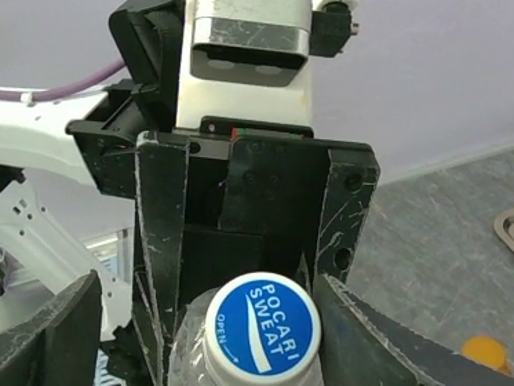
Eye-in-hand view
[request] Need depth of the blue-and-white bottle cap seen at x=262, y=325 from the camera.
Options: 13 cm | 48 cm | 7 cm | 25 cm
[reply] 13 cm
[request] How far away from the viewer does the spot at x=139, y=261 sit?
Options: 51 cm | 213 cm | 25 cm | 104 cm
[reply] 25 cm
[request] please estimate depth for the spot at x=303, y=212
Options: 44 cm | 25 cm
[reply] 25 cm
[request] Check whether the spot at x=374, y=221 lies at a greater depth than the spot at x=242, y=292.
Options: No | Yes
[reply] Yes
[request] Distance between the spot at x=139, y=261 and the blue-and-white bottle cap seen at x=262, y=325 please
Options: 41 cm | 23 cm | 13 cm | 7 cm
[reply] 13 cm
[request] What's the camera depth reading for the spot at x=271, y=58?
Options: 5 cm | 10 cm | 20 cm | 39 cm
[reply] 20 cm
